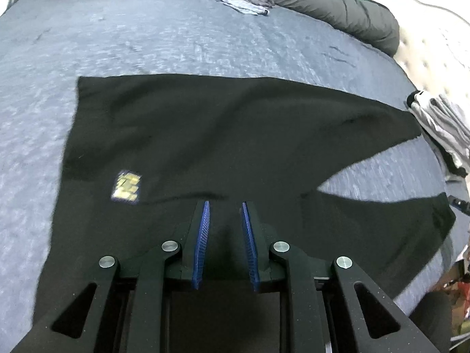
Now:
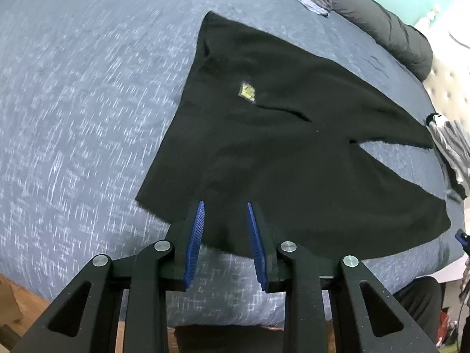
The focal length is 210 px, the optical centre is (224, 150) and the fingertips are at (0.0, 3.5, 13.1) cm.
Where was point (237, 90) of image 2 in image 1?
[110, 192]
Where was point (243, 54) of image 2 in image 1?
[125, 124]
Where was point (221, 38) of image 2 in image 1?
[93, 112]
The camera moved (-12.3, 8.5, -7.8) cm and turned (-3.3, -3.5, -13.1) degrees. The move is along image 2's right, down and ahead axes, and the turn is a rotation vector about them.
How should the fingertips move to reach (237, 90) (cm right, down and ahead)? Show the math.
In image 1: (110, 192)
Lens distortion: too large to triangulate
Estimated depth ~ 27.2 cm
Right of the camera ~ 1.8 cm
Down from the camera ~ -7.9 cm
Offset = (right, down, depth) - fingertips = (1.8, -7.9, 27.2) - (0.0, 3.5, 13.1) = (1.8, -11.4, 14.1) cm
Is that point where the fingertips would close? no
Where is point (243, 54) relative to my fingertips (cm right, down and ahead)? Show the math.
In image 1: (125, 124)
Lens distortion: too large to triangulate
Estimated depth ~ 30.4 cm
Right of the camera ~ 3.1 cm
Down from the camera ~ -15.0 cm
Offset = (right, down, depth) - fingertips = (3.1, -15.0, 30.4) - (0.0, 3.5, 13.1) = (3.1, -18.5, 17.3) cm
Is that point where the fingertips would close? no
